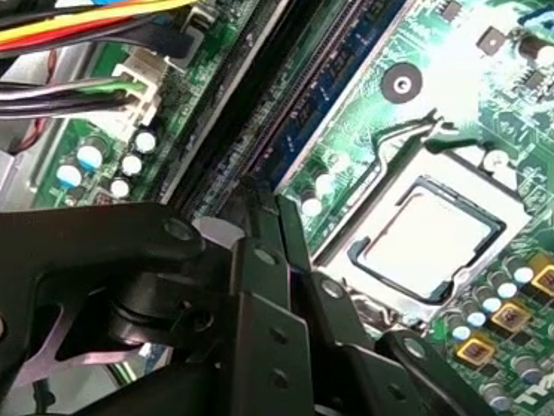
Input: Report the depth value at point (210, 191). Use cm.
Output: 18.7cm
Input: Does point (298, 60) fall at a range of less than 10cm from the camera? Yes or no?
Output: no
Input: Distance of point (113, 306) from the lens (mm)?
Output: 111mm
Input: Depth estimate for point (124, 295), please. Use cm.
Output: 11.0cm
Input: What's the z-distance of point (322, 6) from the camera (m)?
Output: 0.165m
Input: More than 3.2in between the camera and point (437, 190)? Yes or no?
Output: yes
